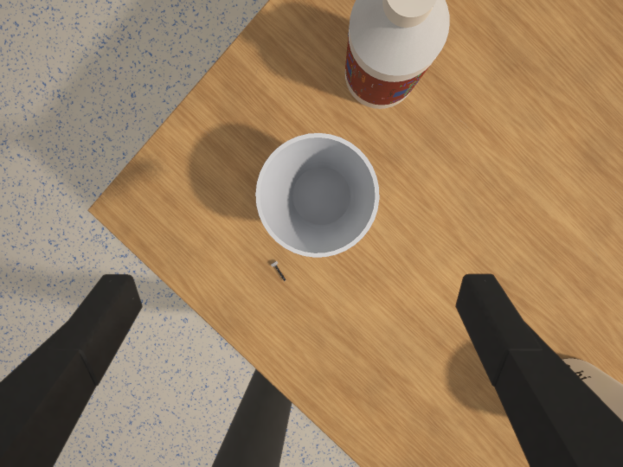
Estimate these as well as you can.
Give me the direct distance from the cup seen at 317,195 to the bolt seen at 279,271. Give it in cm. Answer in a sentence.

Between the cup seen at 317,195 and the bolt seen at 279,271, the distance is 8.5 centimeters.

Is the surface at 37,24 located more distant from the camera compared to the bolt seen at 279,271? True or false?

true

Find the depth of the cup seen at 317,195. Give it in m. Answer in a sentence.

Relative to the camera, the cup seen at 317,195 sits at a depth of 0.361 meters.

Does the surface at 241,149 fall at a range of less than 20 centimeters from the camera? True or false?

false

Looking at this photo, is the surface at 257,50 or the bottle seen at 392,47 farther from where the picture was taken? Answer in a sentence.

Between the surface at 257,50 and the bottle seen at 392,47, the one lying at greater depth is the surface at 257,50.

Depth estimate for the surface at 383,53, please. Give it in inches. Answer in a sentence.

From the lens, the surface at 383,53 is about 9.6 inches away.

